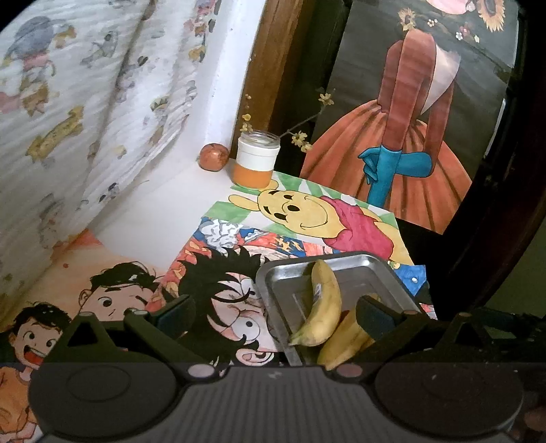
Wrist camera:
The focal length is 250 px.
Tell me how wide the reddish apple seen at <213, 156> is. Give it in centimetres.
Probably around 6.4 cm.
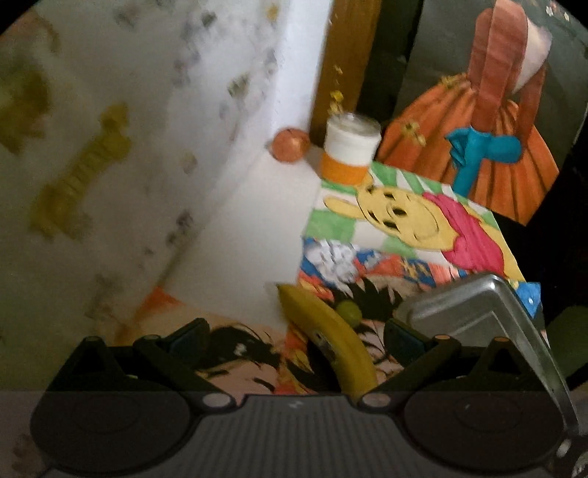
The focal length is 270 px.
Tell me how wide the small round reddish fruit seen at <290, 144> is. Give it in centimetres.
Probably around 6.0 cm.
